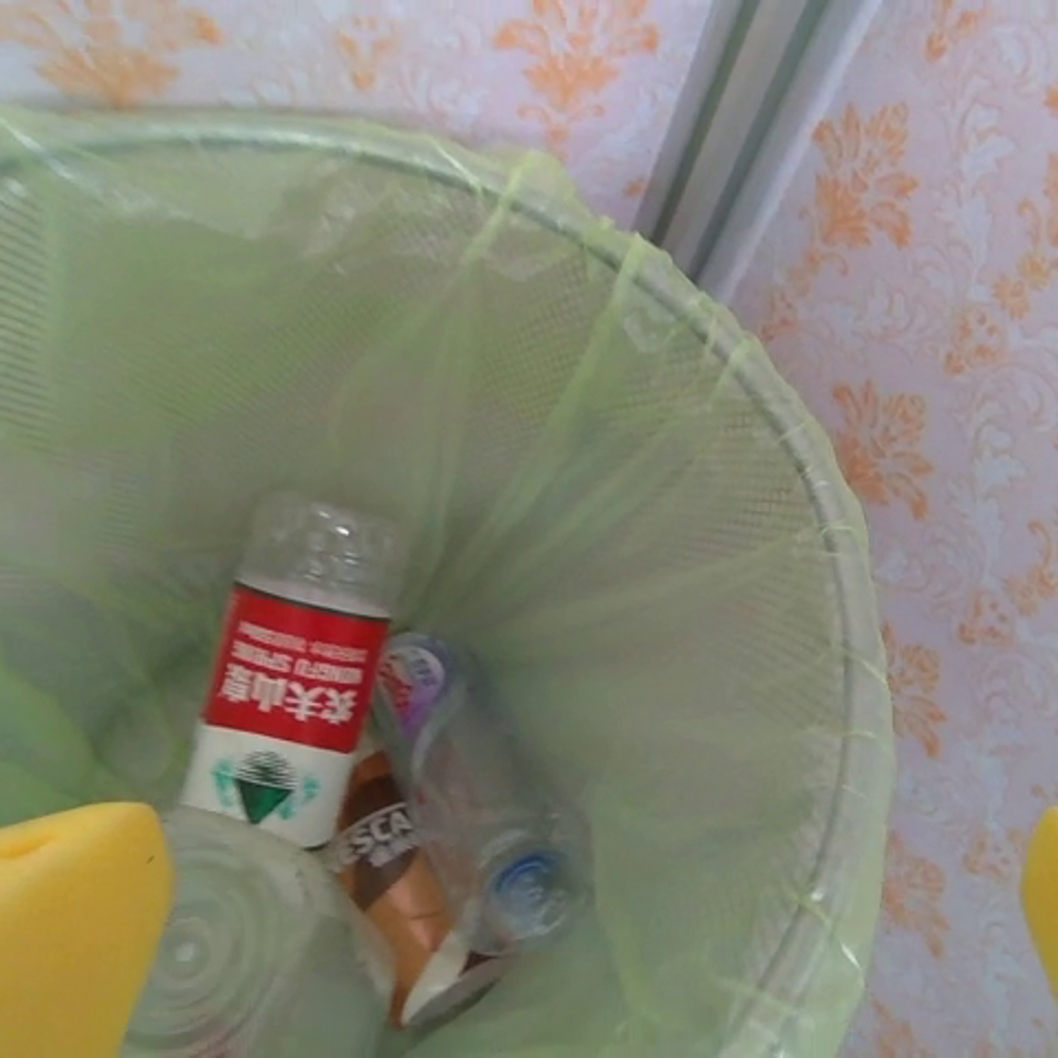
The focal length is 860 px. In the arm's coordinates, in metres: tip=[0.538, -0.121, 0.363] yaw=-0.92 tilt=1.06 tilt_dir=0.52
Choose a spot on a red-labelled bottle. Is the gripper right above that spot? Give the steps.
Red-labelled bottle: at (289, 682)
Where the gripper would land: (425, 1028)
Error right in the image ≈ -0.064 m
Error up in the image ≈ 0.104 m
Image right, in the arm's axes = (cos(yaw), sin(yaw)) = (cos(-0.92), sin(-0.92)) = (0.606, -0.796)
Image up, in the arm's axes = (-sin(yaw), cos(yaw)) = (0.796, 0.606)
Move = error right · image right + error up · image up = -0.064 · (0.606, -0.796) + 0.104 · (0.796, 0.606) = (0.044, 0.114) m
New position = tip + move = (0.538, -0.121) + (0.044, 0.114) = (0.582, -0.007) m
Length of the move = √(0.044² + 0.114²) = 0.122 m
Lined up (within 0.02 m)? 0.122 ≥ 0.02, so no
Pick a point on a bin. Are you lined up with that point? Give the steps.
Bin: at (827, 549)
Where the gripper would land: (425, 1028)
Error right in the image ≈ 0.072 m
Error up in the image ≈ 0.086 m
Image right, in the arm's axes = (cos(yaw), sin(yaw)) = (cos(-0.92), sin(-0.92)) = (0.606, -0.796)
Image up, in the arm's axes = (-sin(yaw), cos(yaw)) = (0.796, 0.606)
Move = error right · image right + error up · image up = 0.072 · (0.606, -0.796) + 0.086 · (0.796, 0.606) = (0.112, -0.005) m
New position = tip + move = (0.538, -0.121) + (0.112, -0.005) = (0.650, -0.126) m
Length of the move = √(0.112² + (-0.005)²) = 0.112 m
Lined up (within 0.02 m)? 0.112 ≥ 0.02, so no
